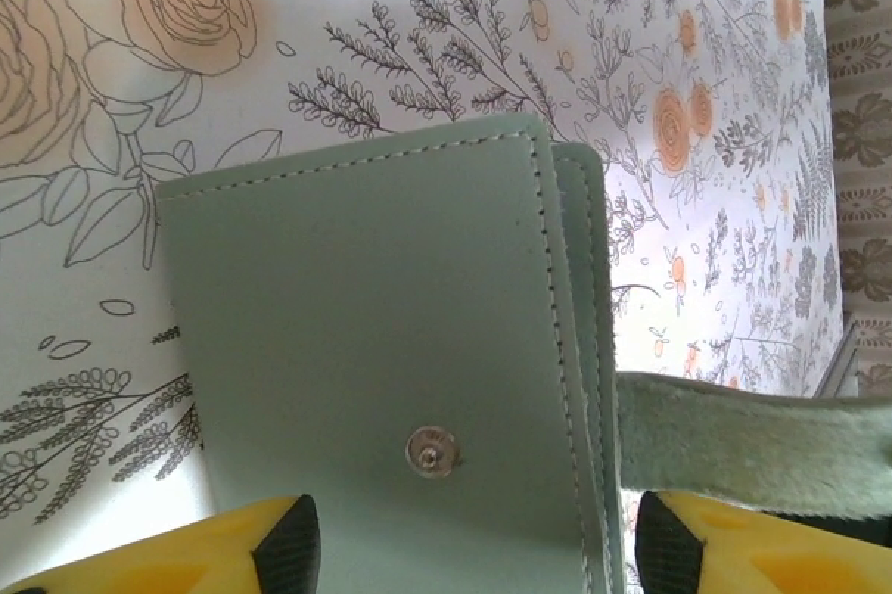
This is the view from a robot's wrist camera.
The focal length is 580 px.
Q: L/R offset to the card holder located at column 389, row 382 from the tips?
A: left 1.5 centimeters
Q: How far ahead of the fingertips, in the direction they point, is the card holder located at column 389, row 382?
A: roughly 1.3 centimeters
